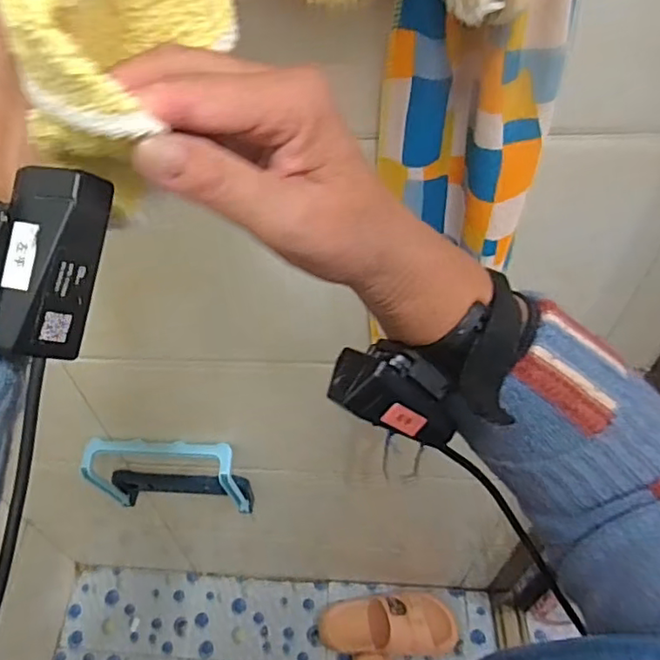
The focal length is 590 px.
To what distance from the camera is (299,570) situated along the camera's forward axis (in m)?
1.370

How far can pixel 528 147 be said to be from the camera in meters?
0.390

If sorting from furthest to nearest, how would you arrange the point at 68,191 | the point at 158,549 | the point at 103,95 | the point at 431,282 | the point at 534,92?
the point at 158,549 → the point at 534,92 → the point at 431,282 → the point at 68,191 → the point at 103,95

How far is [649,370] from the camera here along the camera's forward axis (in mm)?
656

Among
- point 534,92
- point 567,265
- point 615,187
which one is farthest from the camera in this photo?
point 567,265

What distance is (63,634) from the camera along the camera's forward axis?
130.5cm

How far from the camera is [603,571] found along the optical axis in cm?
31.0

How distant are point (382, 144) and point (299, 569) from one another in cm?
116.6

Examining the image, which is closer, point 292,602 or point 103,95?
point 103,95

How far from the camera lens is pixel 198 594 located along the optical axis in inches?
54.18

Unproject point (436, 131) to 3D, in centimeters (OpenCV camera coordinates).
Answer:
(7.0, -13.4, 40.4)

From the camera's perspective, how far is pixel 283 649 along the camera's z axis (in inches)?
51.64

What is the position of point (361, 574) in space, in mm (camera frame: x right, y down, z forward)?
(66, 551, 1391)

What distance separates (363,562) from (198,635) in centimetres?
40.0

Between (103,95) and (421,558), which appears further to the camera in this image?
(421,558)

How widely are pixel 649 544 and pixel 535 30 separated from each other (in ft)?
0.888

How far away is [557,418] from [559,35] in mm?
209

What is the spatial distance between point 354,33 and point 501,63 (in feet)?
0.318

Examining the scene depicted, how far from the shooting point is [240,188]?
8.23 inches

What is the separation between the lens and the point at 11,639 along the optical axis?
117.6 centimetres

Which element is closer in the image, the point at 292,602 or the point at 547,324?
the point at 547,324

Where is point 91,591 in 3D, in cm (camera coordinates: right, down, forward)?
(-55.6, 60.6, 136.2)

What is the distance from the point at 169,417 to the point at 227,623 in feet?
2.423
